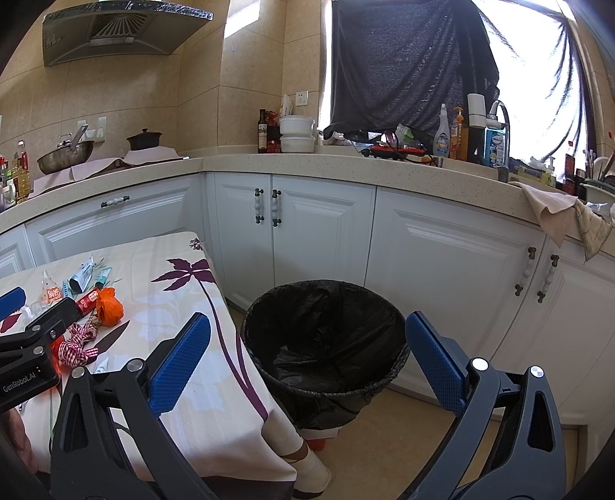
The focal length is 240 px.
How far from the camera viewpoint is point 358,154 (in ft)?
3.42

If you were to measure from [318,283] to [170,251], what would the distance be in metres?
0.32

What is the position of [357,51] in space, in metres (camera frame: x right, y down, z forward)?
(0.269, -1.080, 0.949)

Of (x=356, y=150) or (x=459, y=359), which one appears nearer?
(x=459, y=359)

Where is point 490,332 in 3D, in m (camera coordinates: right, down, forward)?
(0.468, 0.217, 0.447)

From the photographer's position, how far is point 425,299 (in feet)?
1.78

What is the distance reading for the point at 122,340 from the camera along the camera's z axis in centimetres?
20.0

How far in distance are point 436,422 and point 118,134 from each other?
1999 mm

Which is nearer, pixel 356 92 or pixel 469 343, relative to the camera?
pixel 469 343

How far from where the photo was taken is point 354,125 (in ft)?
3.40

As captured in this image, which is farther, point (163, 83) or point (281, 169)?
point (163, 83)

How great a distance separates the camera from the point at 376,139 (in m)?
1.00

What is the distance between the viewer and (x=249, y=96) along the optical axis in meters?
1.03

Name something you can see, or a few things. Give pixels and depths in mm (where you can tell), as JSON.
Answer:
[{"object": "L-shaped counter", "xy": [268, 159], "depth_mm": 675}, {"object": "black-lined trash bin", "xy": [327, 346], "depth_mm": 481}, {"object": "cloth", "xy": [557, 215]}]

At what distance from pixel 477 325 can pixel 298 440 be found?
0.52m

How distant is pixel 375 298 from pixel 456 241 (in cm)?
23.2

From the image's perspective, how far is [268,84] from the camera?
3.592 ft

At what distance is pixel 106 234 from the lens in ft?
2.04
